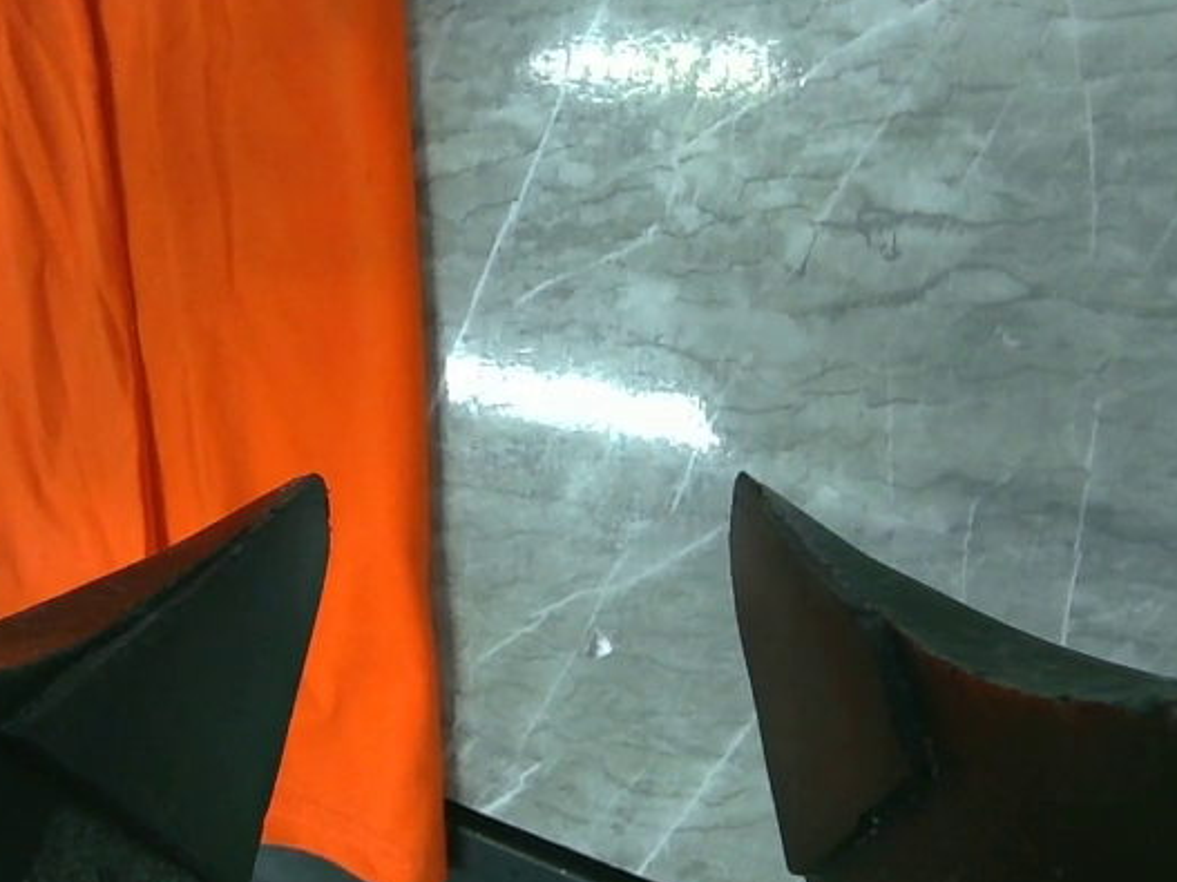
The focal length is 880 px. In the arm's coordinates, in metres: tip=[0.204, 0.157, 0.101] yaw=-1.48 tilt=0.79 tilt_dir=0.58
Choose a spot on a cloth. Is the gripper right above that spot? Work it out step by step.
Cloth: at (159, 72)
Spot straight below the gripper: (691, 402)
Gap right in the image ≈ -0.173 m
Gap up in the image ≈ 0.093 m
Image right, in the arm's axes = (cos(yaw), sin(yaw)) = (cos(-1.48), sin(-1.48)) = (0.091, -0.996)
Image up, in the arm's axes = (-sin(yaw), cos(yaw)) = (0.996, 0.091)
Move = gap right × image right + gap up × image up = -0.173 × (0.091, -0.996) + 0.093 × (0.996, 0.091) = (0.077, 0.181) m
Goal = tip + move = (0.204, 0.157) + (0.077, 0.181) = (0.281, 0.338) m
Length of the move = √(0.077² + 0.181²) = 0.197 m
Lined up (within 0.02 m)? 0.197 ≥ 0.02, so no
